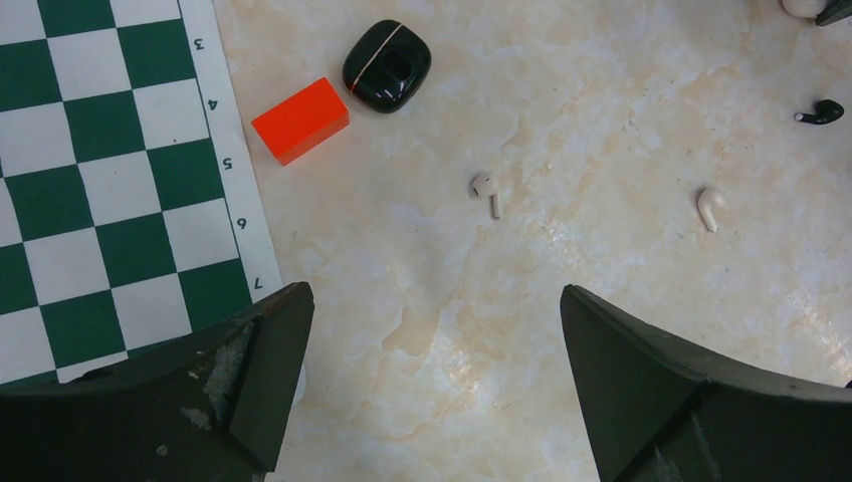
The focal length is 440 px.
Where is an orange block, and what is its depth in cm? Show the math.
Position in the image: (302, 121)
Opposite edges: (266, 144), (339, 97)
Apparent span = √((339 - 266)² + (144 - 97)²) = 87 px
True span ≈ 4.9 cm
Distance = focal length × true span / apparent span = 440 × 4.9 / 87 = 24.8 cm
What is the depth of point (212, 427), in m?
0.086
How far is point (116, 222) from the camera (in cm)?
25.1
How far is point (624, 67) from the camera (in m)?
0.308
